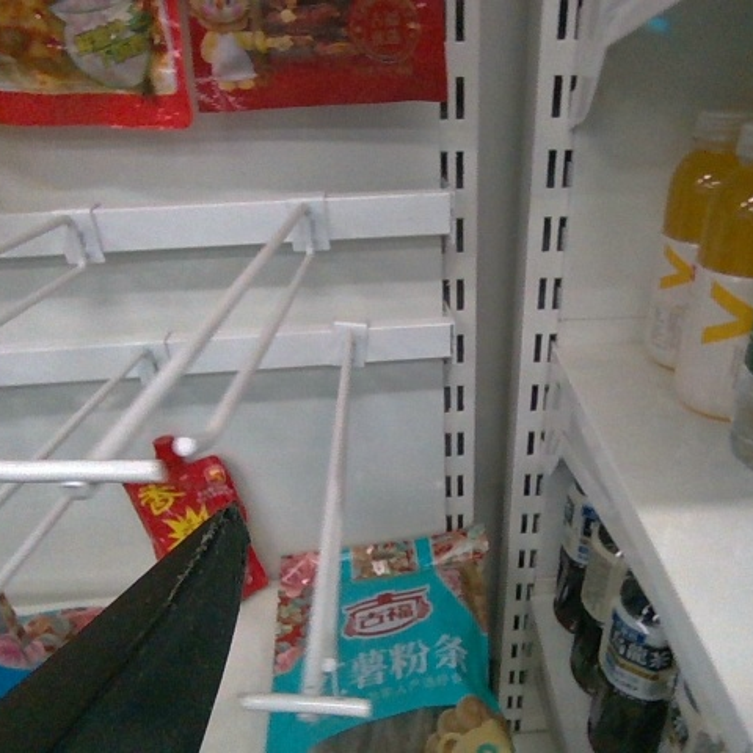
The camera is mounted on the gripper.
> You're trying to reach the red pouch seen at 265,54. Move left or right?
I'm going with left.
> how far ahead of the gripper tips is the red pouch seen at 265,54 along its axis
About 33.8 cm, forward only.
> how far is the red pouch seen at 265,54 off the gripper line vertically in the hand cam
Go 5.3 cm up.
